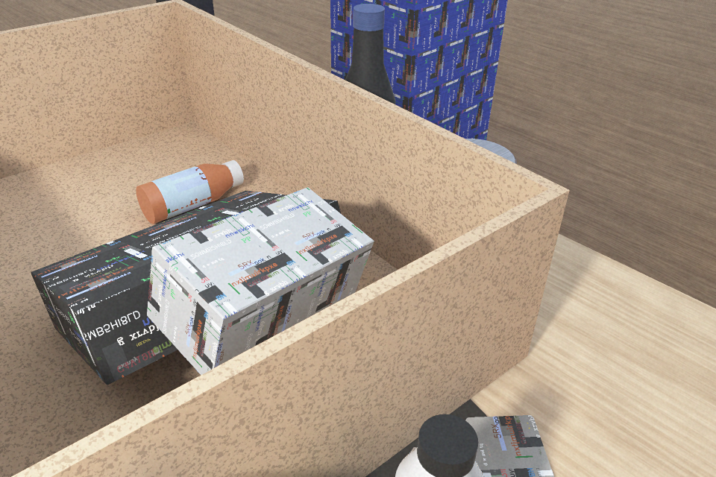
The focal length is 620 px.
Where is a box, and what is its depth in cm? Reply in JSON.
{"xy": [253, 276], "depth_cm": 37.4}
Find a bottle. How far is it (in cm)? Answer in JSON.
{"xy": [187, 189], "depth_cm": 68.5}
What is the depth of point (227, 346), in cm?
36.7
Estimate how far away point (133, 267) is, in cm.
47.5
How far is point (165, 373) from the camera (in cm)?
51.8
